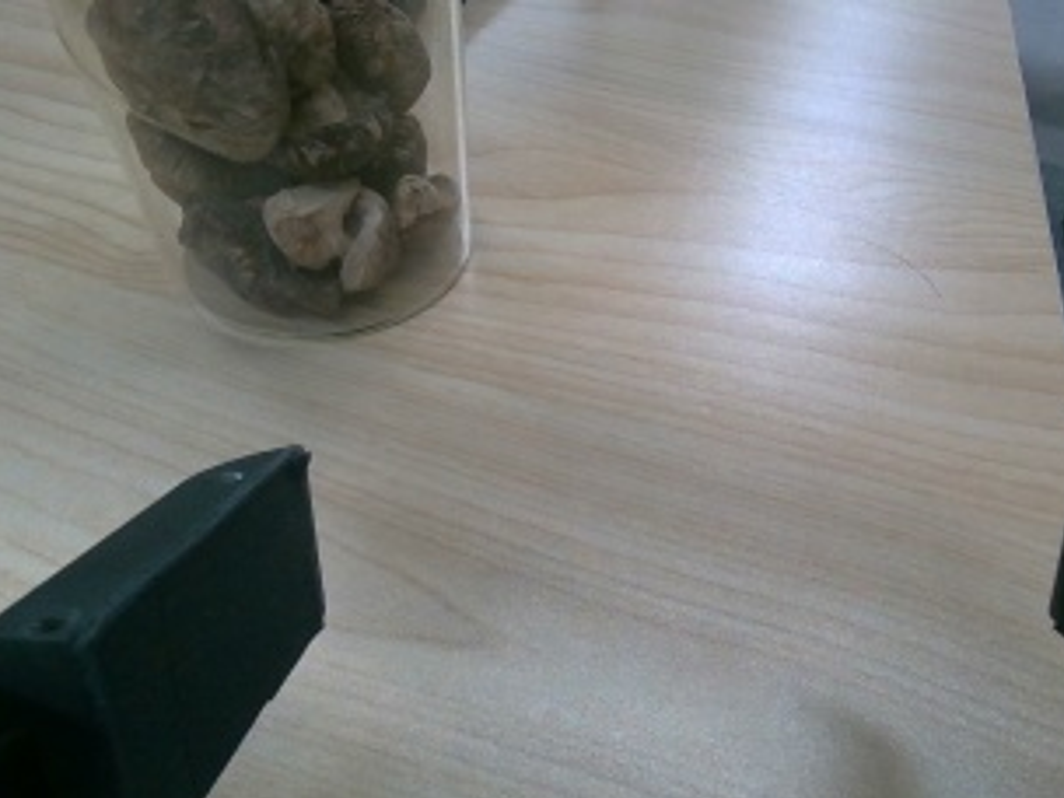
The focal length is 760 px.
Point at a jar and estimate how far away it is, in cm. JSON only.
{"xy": [281, 103], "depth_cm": 12.0}
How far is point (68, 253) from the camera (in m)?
0.163
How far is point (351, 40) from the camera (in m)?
0.120
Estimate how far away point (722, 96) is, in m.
0.236
